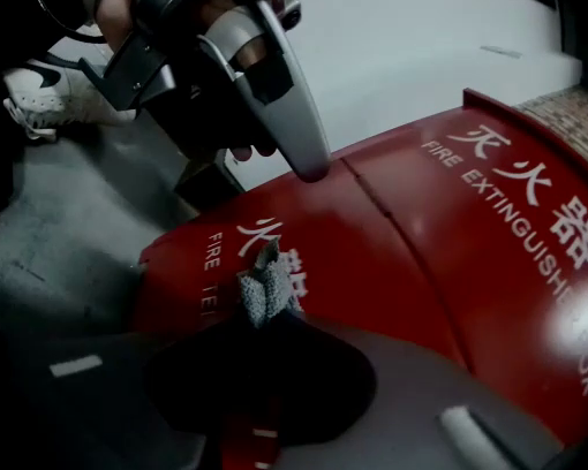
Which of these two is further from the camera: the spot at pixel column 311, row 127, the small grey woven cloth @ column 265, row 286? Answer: small grey woven cloth @ column 265, row 286
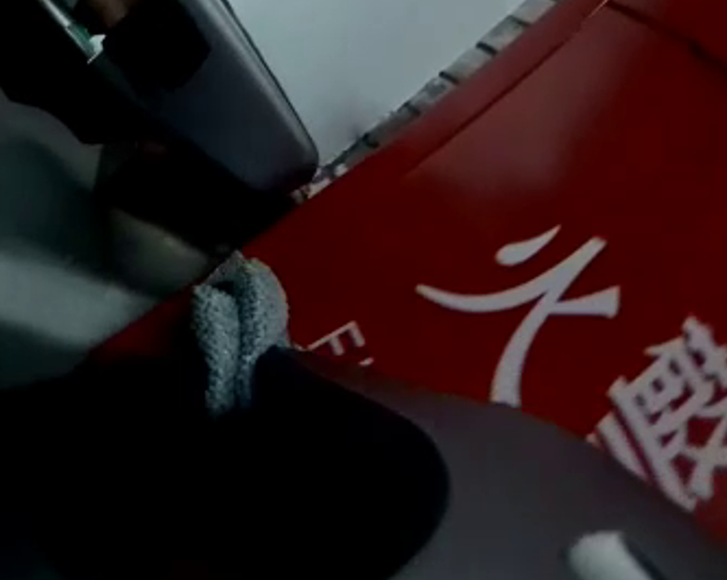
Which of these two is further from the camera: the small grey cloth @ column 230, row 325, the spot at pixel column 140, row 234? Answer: spot at pixel column 140, row 234
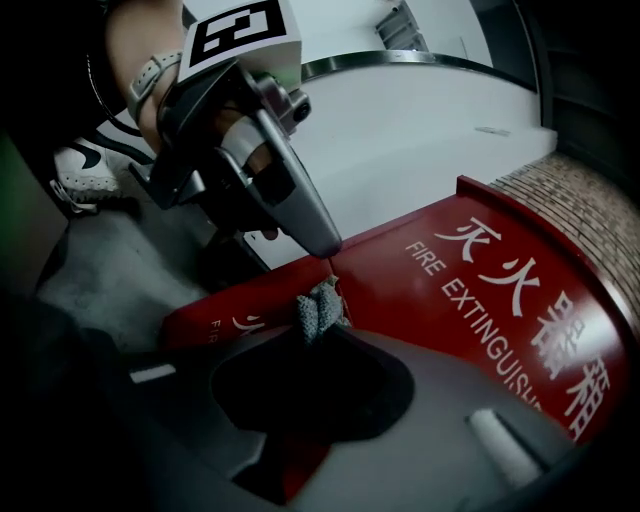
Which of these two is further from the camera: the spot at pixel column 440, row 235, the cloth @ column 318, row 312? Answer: spot at pixel column 440, row 235
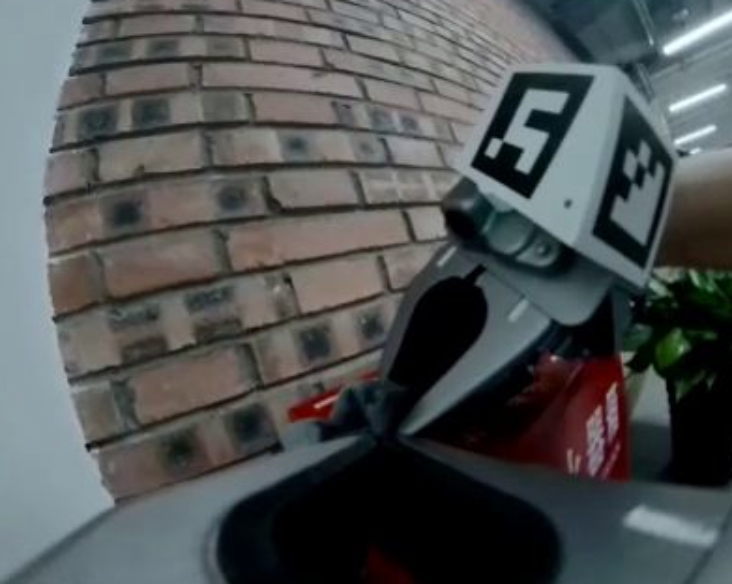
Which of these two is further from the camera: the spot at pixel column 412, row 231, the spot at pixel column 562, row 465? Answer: spot at pixel column 412, row 231
